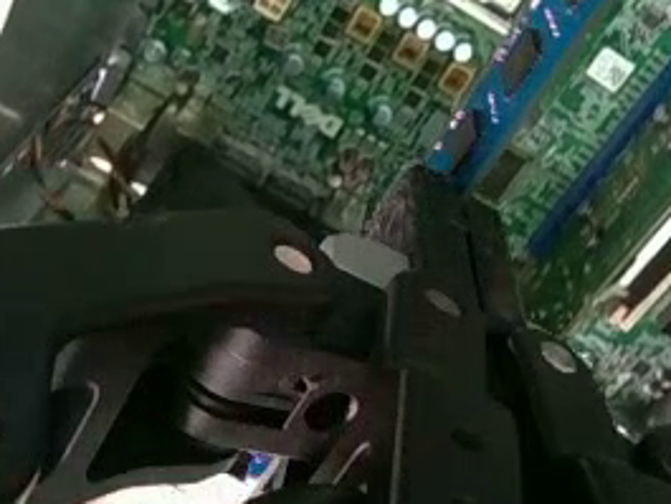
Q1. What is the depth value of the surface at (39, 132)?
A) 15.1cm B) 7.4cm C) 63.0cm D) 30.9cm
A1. D) 30.9cm

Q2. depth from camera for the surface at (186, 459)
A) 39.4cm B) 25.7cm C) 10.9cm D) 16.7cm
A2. C) 10.9cm

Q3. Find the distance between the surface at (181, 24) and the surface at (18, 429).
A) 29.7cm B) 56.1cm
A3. A) 29.7cm

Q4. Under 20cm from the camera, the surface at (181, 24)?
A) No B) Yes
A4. A) No

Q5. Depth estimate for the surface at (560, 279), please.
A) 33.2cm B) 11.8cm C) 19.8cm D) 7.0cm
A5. A) 33.2cm

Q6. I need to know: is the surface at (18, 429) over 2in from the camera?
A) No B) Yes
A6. B) Yes

